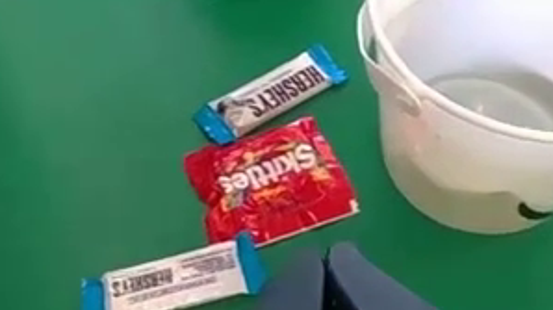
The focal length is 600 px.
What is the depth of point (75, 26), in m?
0.418
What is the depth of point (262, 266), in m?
0.314
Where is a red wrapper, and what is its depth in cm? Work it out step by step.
Position in the image: (268, 180)
Endpoints: (207, 205), (339, 162)
Size in pixels = sqrt((339 - 207)^2 + (205 - 162)^2) = 139 px
Real size: about 7.8 cm
Depth = focal length * real size / size in pixels = 600 * 7.8 / 139 = 33.7 cm
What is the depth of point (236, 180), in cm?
33.8
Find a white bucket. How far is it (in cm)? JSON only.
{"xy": [544, 15], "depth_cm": 32.9}
